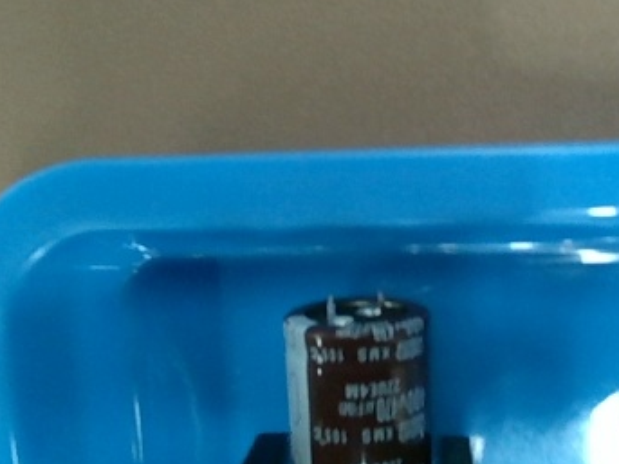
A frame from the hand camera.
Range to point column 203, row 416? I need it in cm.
17.2 cm
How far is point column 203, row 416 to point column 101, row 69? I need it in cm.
8.4 cm
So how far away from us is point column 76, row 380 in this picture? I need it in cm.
16.5 cm
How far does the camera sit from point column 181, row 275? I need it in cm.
16.6 cm
